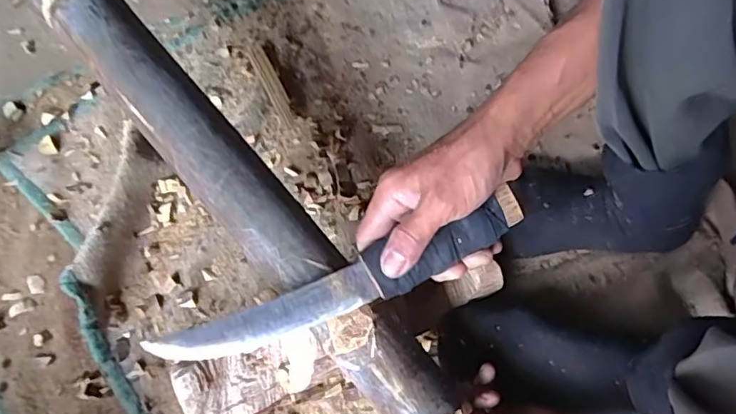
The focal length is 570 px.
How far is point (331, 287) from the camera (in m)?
0.419
